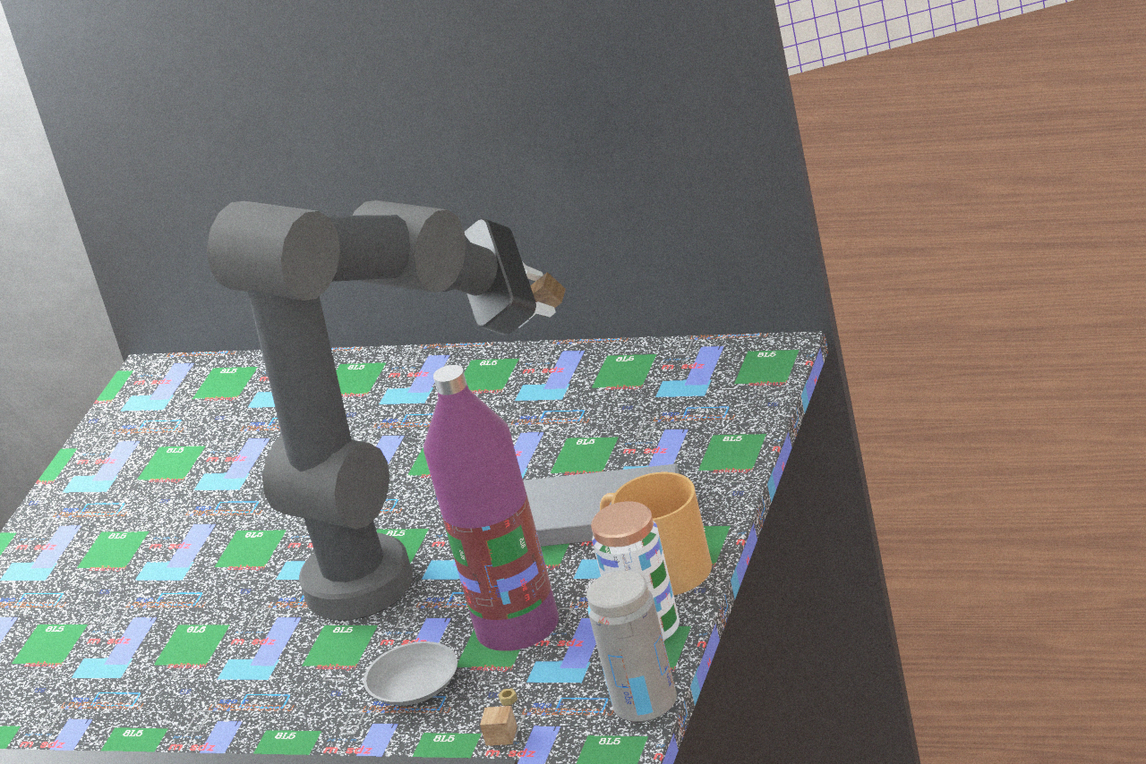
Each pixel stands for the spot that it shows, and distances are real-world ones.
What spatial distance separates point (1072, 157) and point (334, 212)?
2298 millimetres

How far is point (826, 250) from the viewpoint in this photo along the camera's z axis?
529.4 centimetres

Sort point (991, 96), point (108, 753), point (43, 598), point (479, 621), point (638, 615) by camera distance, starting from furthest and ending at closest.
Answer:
point (991, 96), point (43, 598), point (479, 621), point (638, 615), point (108, 753)

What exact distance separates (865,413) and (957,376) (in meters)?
0.17

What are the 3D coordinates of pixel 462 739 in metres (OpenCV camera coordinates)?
(-0.109, 0.352, 2.844)

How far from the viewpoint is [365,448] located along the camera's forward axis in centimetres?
300.2

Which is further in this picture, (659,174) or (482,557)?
(659,174)

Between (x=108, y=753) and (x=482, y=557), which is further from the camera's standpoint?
(x=482, y=557)

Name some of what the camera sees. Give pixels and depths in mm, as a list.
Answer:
- bowl (410,673): 2950 mm

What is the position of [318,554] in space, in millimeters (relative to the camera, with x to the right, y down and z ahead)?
(-270, 182, 3058)

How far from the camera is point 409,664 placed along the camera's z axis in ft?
9.71

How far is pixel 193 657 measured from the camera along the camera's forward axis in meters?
3.06

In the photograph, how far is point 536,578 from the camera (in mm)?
2928

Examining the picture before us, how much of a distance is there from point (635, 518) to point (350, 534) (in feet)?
1.13

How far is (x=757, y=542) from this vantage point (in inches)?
140.06

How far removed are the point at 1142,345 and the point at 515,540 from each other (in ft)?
7.10

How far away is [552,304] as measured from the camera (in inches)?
130.09

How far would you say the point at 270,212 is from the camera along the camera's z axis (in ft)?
9.47
